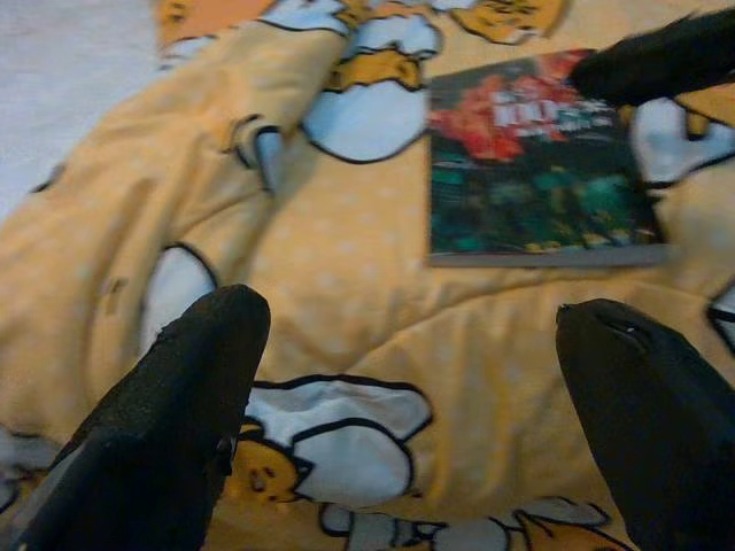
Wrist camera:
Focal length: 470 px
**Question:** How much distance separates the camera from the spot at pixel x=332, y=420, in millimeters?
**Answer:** 318 mm or so.

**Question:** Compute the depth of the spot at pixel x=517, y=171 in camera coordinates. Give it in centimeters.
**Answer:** Looks like 32.9 cm.

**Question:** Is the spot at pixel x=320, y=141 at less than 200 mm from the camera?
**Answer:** no

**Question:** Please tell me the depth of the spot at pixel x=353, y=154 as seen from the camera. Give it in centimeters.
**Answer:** Maybe 37.2 cm.

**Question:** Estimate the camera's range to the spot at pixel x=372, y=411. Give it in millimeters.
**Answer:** That's 319 mm.

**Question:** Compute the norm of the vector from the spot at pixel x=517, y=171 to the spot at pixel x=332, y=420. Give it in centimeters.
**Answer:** I get 21.5 cm.

